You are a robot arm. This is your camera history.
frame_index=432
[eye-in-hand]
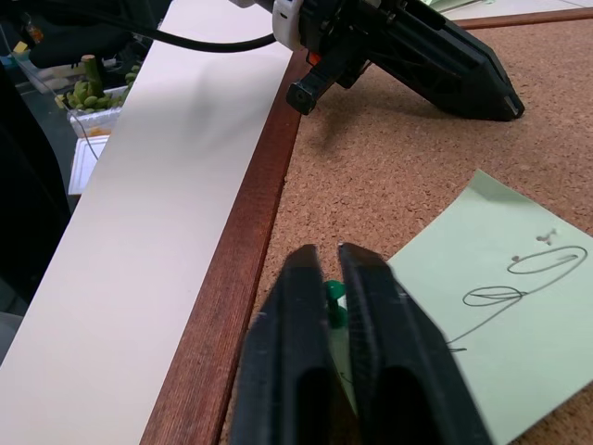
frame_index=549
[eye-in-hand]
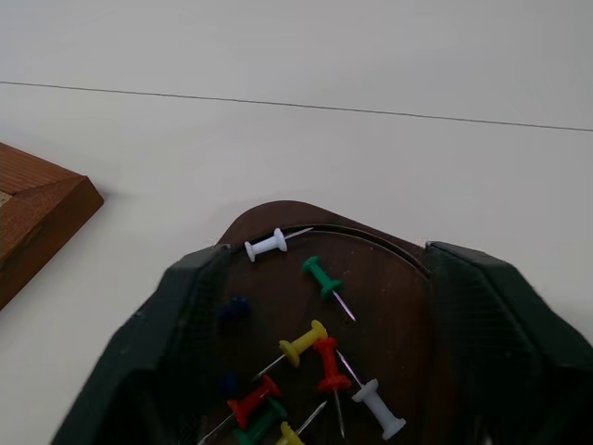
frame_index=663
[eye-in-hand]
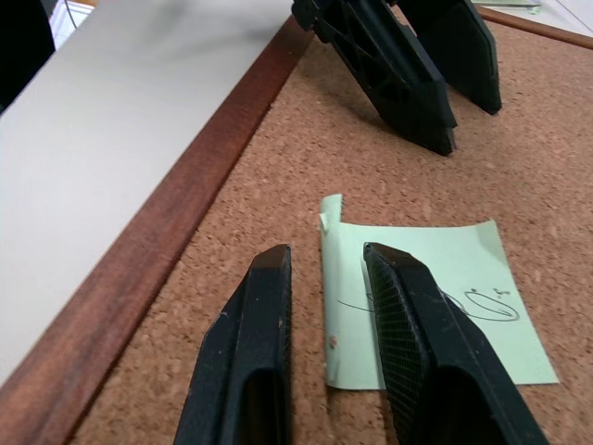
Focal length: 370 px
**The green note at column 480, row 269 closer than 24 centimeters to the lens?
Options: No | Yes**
Yes

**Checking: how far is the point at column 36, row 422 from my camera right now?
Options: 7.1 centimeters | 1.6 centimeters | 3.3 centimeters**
7.1 centimeters

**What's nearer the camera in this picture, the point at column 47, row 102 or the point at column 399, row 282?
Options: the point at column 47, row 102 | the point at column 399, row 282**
the point at column 399, row 282

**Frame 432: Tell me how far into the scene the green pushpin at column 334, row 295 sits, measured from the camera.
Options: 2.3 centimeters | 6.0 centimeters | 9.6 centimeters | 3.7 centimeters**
9.6 centimeters

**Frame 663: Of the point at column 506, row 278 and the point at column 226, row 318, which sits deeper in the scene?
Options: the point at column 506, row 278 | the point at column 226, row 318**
the point at column 506, row 278

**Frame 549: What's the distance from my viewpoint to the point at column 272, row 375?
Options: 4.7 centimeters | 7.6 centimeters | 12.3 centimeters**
12.3 centimeters

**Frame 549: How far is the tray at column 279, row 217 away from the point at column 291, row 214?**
0.5 centimeters

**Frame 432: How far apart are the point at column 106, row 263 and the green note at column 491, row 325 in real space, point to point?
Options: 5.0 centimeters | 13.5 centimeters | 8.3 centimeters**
13.5 centimeters

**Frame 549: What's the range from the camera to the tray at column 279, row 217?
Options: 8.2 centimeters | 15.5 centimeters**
15.5 centimeters

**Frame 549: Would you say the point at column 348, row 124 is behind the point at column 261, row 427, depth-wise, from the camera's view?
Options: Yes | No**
Yes

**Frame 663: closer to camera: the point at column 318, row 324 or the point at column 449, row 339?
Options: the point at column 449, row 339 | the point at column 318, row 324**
the point at column 449, row 339

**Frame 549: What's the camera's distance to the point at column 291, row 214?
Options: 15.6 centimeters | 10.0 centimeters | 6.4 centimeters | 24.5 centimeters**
15.6 centimeters

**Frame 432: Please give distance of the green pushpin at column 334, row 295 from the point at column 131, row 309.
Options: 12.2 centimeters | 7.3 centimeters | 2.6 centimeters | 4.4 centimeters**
7.3 centimeters

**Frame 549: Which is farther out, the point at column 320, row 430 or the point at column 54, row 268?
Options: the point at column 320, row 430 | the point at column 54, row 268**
the point at column 54, row 268

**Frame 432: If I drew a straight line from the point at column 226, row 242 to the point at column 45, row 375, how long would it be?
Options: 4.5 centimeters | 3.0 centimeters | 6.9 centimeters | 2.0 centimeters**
6.9 centimeters

